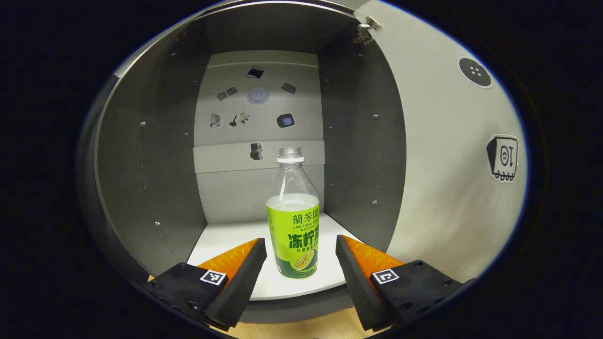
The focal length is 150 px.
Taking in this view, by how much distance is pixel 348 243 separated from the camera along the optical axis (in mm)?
117

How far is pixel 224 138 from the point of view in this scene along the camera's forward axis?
13.16 inches

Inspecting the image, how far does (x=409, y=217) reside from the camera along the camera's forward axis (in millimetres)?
148

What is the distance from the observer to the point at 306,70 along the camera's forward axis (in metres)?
0.367

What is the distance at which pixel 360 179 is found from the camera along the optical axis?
0.864 feet

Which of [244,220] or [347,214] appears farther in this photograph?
[244,220]

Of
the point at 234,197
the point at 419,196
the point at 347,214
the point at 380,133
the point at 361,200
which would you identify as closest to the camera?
the point at 419,196

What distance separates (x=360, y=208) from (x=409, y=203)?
0.121 m

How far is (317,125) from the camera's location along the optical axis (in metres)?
0.396

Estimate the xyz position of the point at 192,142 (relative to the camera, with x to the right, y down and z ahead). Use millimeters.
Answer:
(-269, -82, 297)

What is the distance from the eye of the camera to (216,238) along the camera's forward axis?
0.917 ft

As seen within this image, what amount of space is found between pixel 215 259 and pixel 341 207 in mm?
298

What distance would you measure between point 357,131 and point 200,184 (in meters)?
0.390

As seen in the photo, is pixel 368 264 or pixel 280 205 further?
pixel 280 205

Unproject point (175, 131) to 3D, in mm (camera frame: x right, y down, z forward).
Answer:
(-245, -90, 208)

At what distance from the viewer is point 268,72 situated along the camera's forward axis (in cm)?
33.8

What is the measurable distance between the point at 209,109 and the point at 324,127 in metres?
0.317

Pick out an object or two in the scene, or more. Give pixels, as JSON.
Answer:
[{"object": "white cabinet door", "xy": [447, 169]}, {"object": "clear bottle", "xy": [292, 216]}]
